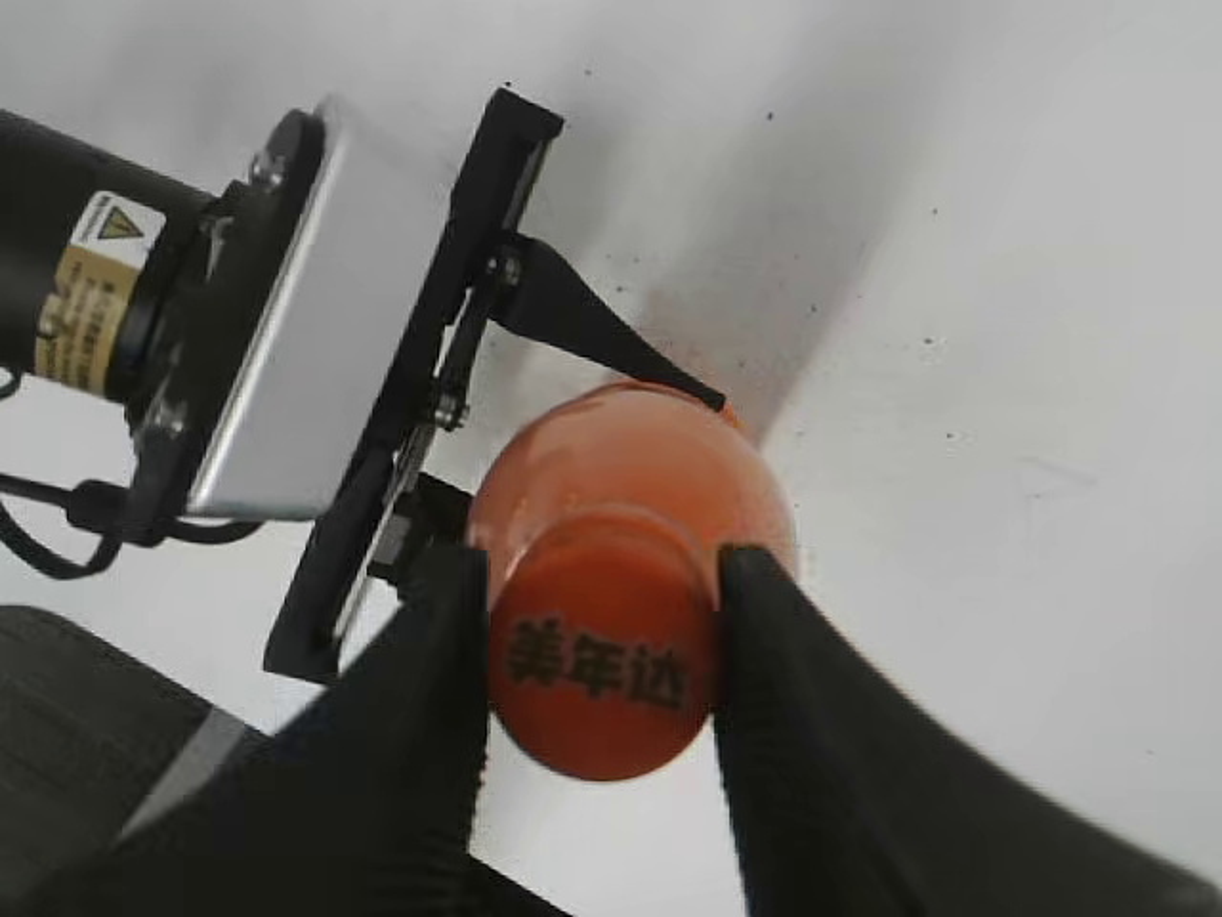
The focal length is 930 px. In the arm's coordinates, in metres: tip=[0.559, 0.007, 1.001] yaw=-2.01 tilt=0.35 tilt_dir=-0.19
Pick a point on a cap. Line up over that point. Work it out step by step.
Cap: pixel (606, 661)
Where the gripper would land: (606, 620)
Gap right in the image ≈ 0.000 m
Gap up in the image ≈ -0.003 m
Image right, in the arm's axes = (cos(yaw), sin(yaw)) = (cos(-2.01), sin(-2.01)) = (-0.425, -0.905)
Image up, in the arm's axes = (-sin(yaw), cos(yaw)) = (0.905, -0.425)
Move = gap right * image right + gap up * image up = 0.000 * (-0.425, -0.905) + (-0.003) * (0.905, -0.425) = (-0.003, 0.001) m
Target = tip + move = (0.559, 0.007) + (-0.003, 0.001) = (0.556, 0.008) m
Length of the move = sqrt((-0.003)^2 + 0.001^2) = 0.003 m
Lined up before the move (within 0.02 m)? 0.003 < 0.02, so yes
